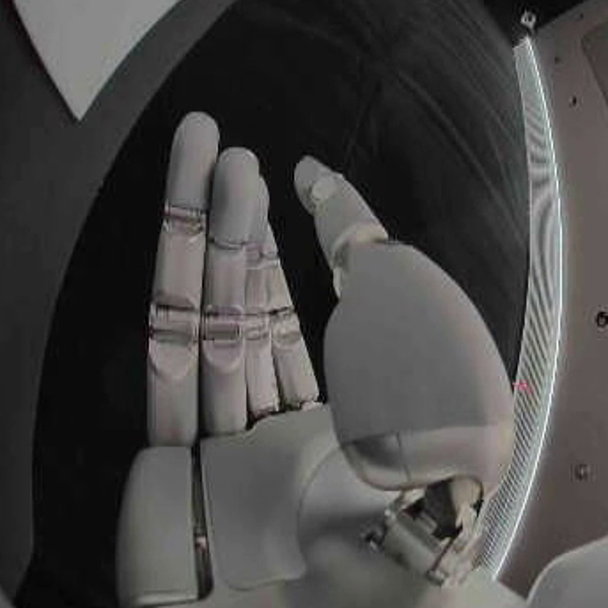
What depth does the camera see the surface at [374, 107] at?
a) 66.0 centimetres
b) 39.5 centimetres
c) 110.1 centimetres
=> a) 66.0 centimetres
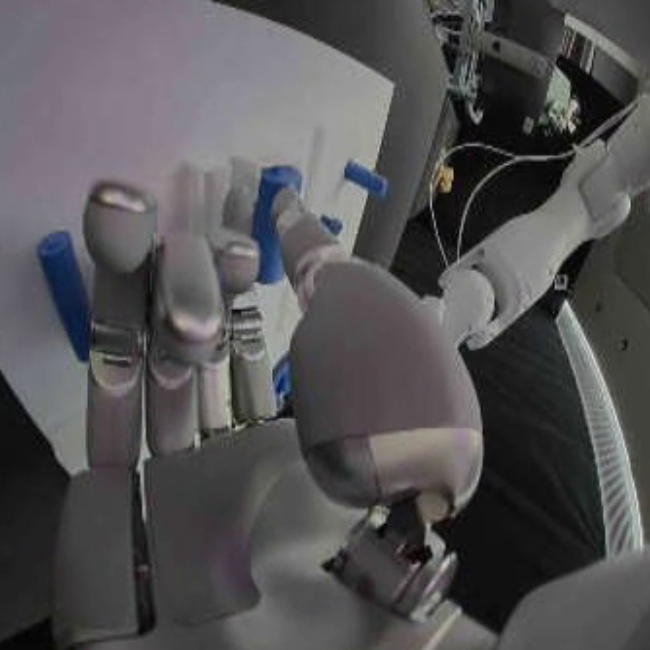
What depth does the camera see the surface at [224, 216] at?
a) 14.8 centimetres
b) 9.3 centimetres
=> a) 14.8 centimetres
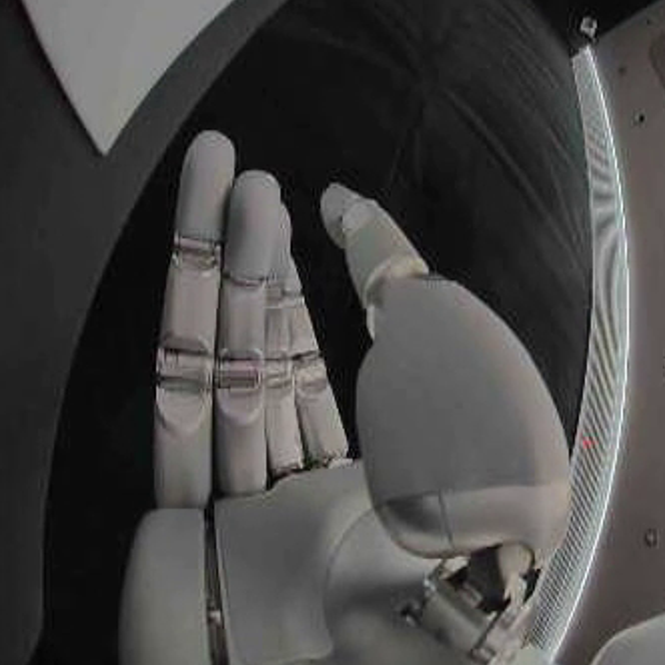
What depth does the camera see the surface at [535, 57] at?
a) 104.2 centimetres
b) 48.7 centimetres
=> a) 104.2 centimetres
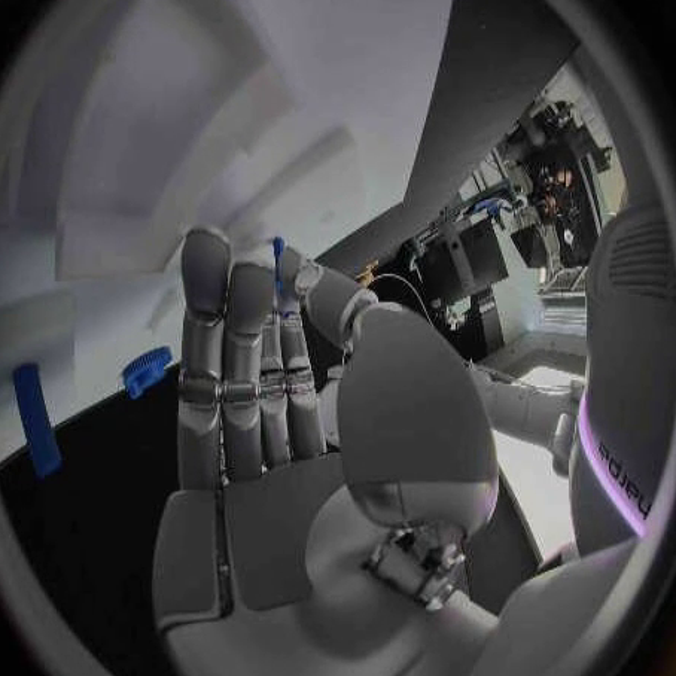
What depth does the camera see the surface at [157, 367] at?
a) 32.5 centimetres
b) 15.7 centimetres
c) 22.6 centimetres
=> b) 15.7 centimetres
